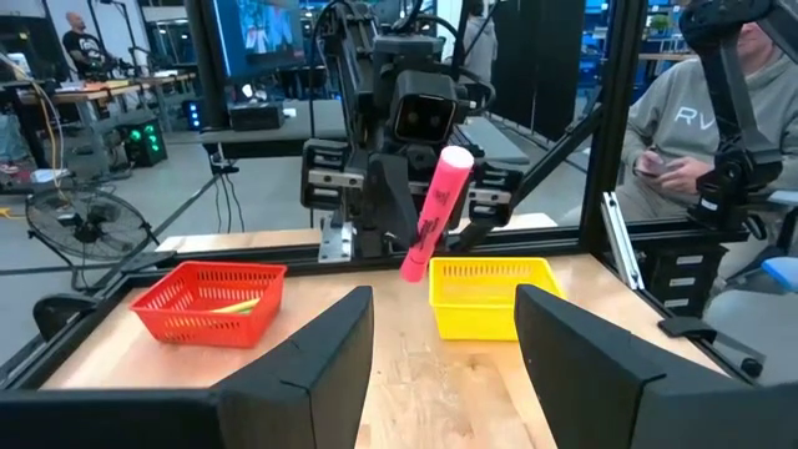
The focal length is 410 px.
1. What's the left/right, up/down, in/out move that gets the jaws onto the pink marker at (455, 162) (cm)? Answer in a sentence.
The hand-frame displacement from the fingertips to the pink marker is 1.9 cm right, 1.4 cm up and 12.3 cm forward.
